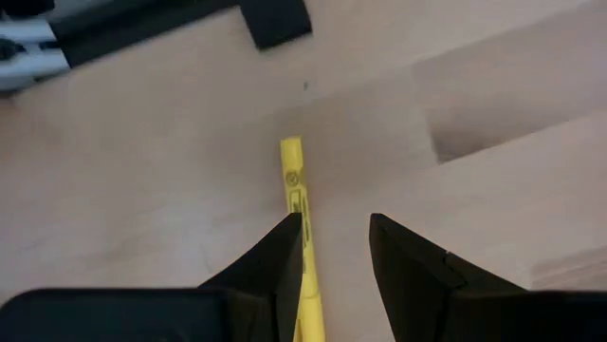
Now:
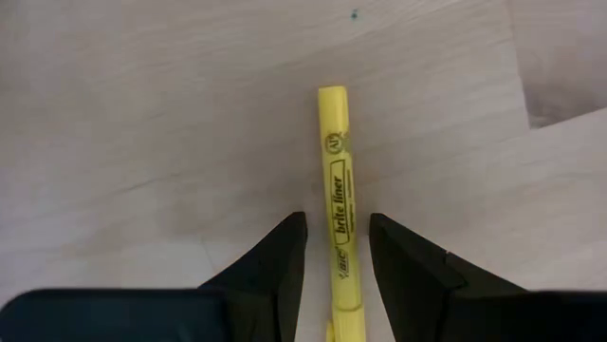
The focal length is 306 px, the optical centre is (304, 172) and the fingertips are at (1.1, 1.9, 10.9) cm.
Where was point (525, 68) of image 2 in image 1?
[432, 121]
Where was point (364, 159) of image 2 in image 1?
[315, 189]
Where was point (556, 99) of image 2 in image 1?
[457, 141]
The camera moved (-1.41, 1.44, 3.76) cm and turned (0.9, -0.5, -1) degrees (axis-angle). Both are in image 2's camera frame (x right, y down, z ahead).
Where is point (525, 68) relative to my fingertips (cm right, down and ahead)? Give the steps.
In image 1: (432, 121)
Lens distortion: small
Corrected for the turn = (432, 121) rotated by (-0.9, 0.5, 1) degrees = (436, 128)
Shift in x = 436 - 525 = -89 px
Pixels from centre = 436 - 304 = 132 px
Depth = (focal length * move right - pixels from centre * move ahead) / shift = (306 * (-1.41) - 132 * 3.76) / (-89) = (-431.46 - 496.32) / (-89) = -927.78 / (-89) = 10.4 cm
Right of the camera = (x - centre x) * depth / focal length = (525 - 304) * 10.4 / 306 = 7.5 cm
Down from the camera = (y - centre y) * depth / focal length = (68 - 172) * 10.4 / 306 = -3.5 cm
Offset = (right, down, depth) - fingertips = (7.5, -3.5, 10.4) - (1.1, 1.9, 10.9) = (6.4, -5.4, -0.5) cm
Between the fingers? no
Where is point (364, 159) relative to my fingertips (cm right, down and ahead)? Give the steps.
In image 1: (315, 189)
Lens distortion: small
Corrected for the turn = (315, 189) rotated by (-0.9, 0.5, 1) degrees = (317, 194)
Shift in x = 317 - 364 = -47 px
Pixels from centre = 317 - 304 = 13 px
Depth = (focal length * move right - pixels from centre * move ahead) / shift = (306 * (-1.41) - 13 * 3.76) / (-47) = (-431.46 - 48.88) / (-47) = -480.34 / (-47) = 10.2 cm
Right of the camera = (x - centre x) * depth / focal length = (364 - 304) * 10.2 / 306 = 2.0 cm
Down from the camera = (y - centre y) * depth / focal length = (159 - 172) * 10.2 / 306 = -0.4 cm
Offset = (right, down, depth) - fingertips = (2.0, -0.4, 10.2) - (1.1, 1.9, 10.9) = (0.9, -2.3, -0.7) cm
Between the fingers? no
